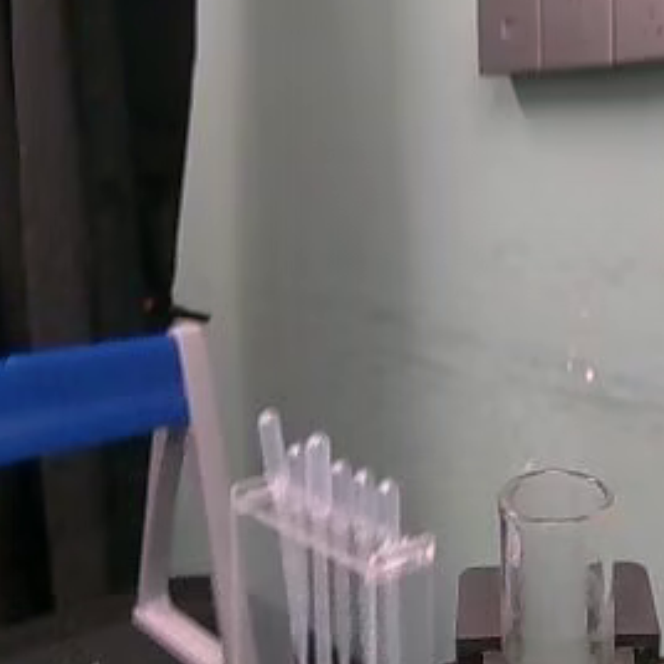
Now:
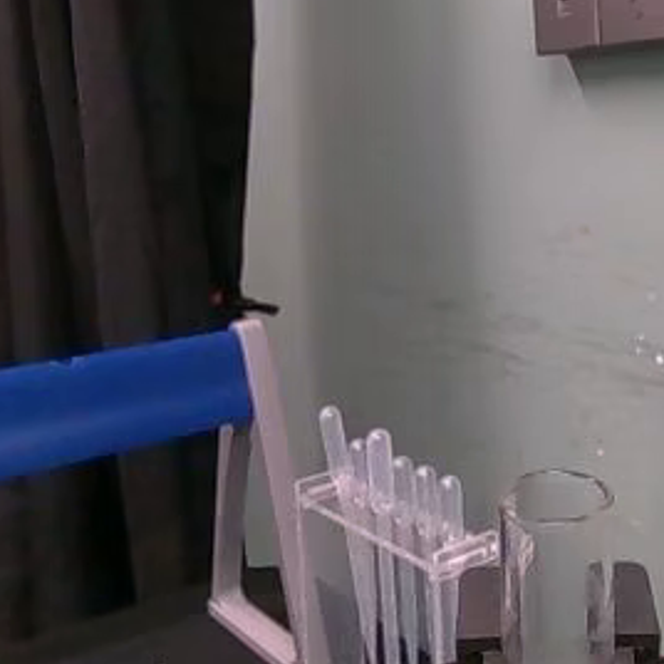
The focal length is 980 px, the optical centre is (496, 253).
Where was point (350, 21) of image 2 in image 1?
[293, 32]
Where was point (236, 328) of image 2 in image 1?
[174, 333]
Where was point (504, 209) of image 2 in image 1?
[441, 224]
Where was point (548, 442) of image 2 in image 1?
[478, 454]
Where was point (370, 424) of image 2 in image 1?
[308, 430]
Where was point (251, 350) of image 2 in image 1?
[189, 355]
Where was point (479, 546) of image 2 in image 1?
[413, 551]
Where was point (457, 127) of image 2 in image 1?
[397, 142]
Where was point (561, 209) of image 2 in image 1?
[497, 226]
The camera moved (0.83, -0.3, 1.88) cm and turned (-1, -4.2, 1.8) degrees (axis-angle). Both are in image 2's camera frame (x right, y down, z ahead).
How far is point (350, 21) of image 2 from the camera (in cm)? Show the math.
Match in image 1: (293, 32)
Lens distortion: small
Without the rotation = (293, 32) rotated by (1, 4.2, -1.8) degrees = (359, 22)
Parallax in x = 359 - 350 = 9 px, too small to triangulate
Estimated depth: about 123.5 cm
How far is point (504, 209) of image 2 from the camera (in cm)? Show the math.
Match in image 1: (441, 224)
Lens distortion: small
Without the rotation = (441, 224) rotated by (1, 4.2, -1.8) degrees = (512, 208)
Parallax in x = 512 - 504 = 8 px, too small to triangulate
Estimated depth: about 103.7 cm
